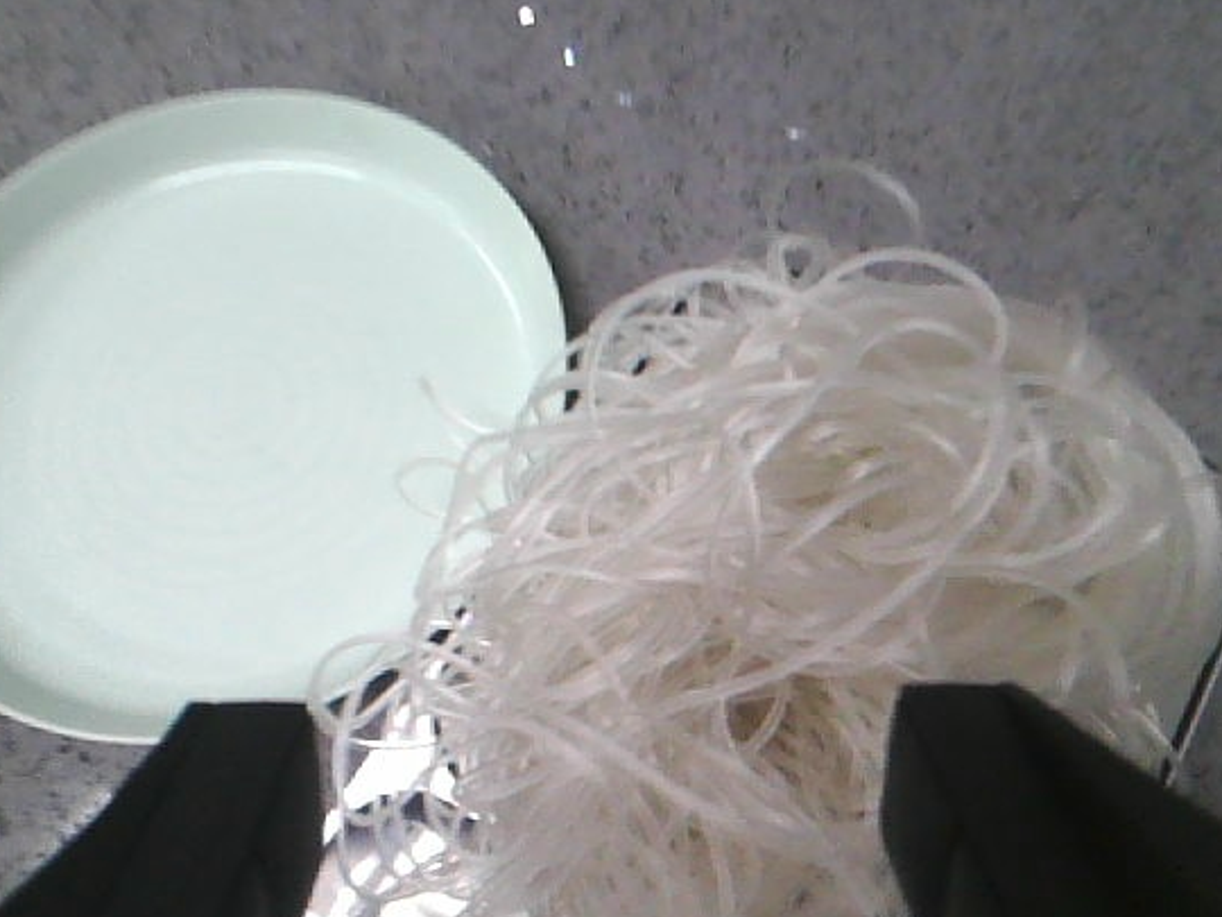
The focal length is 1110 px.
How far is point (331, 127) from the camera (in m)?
0.32
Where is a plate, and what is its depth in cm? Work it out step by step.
Position in the image: (159, 390)
Endpoints: (7, 711), (355, 101)
Size in the image = √((355 - 7)² + (711 - 101)²) = 702 px
Actual size ≈ 18.1 cm
Depth = focal length · actual size / size in the image = 1110 · 18.1 / 702 = 28.6 cm
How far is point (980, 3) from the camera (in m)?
0.34
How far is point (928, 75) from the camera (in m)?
0.33
